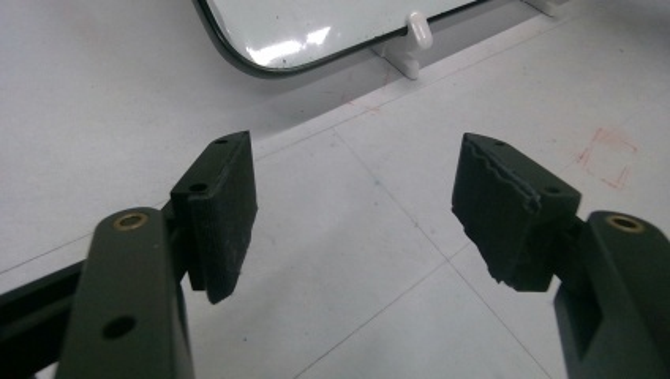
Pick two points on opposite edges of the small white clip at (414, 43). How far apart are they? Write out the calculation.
Physical size ≈ 3.0 cm
Edges: (394, 63), (429, 29)
Size in the image = √((429 - 394)² + (63 - 29)²) = 49 px
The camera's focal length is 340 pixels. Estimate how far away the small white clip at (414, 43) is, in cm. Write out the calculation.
Depth = focal length × physical size / size in the image = 340 × 3.0 / 49 = 20.8 cm
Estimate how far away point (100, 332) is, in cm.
5.0
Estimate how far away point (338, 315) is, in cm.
13.6
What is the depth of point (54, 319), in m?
0.063
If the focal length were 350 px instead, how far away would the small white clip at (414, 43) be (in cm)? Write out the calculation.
Depth = focal length × physical size / size in the image = 350 × 3.0 / 49 = 21.4 cm
